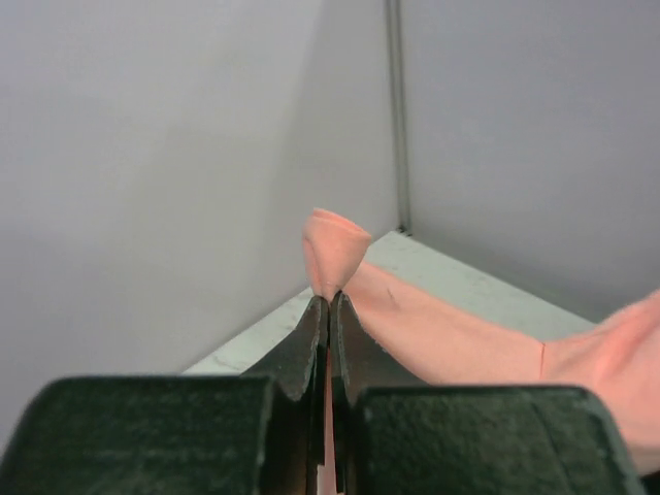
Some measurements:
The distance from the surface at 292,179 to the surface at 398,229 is 45.3 centimetres.
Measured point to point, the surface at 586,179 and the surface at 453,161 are 30.7 centimetres apart.
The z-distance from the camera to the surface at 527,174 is 87.6 centimetres.
